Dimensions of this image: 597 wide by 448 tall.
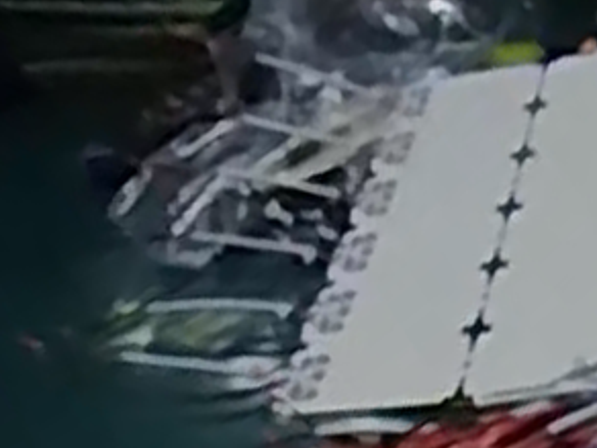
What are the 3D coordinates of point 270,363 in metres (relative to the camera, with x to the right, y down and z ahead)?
(-0.013, 0.066, 0.755)

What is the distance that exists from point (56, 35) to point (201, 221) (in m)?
0.38

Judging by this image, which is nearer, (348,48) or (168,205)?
(168,205)

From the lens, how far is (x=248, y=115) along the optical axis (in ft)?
3.04

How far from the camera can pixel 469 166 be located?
0.85 meters

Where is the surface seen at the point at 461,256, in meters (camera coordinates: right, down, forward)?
(0.080, 0.016, 0.778)

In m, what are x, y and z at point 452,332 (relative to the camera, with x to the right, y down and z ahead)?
(0.071, 0.050, 0.730)

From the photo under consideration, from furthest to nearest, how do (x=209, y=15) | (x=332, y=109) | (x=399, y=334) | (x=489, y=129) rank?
1. (x=209, y=15)
2. (x=332, y=109)
3. (x=489, y=129)
4. (x=399, y=334)

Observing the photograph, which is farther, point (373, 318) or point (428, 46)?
point (428, 46)

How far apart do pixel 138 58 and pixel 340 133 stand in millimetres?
329

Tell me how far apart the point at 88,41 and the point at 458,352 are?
0.62m

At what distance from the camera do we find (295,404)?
72.3 centimetres

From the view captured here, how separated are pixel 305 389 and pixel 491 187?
6.50 inches

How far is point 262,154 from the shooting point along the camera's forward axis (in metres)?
0.93

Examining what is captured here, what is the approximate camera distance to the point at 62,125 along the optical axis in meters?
1.32

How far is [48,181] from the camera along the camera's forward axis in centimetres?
113.6

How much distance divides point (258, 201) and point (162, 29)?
1.233 feet

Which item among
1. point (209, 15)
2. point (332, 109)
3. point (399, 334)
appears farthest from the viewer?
point (209, 15)

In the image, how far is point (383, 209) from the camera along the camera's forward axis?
849 mm

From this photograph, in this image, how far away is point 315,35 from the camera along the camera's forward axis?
3.369 feet

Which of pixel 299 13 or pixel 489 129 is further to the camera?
pixel 299 13

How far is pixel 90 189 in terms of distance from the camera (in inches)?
42.44
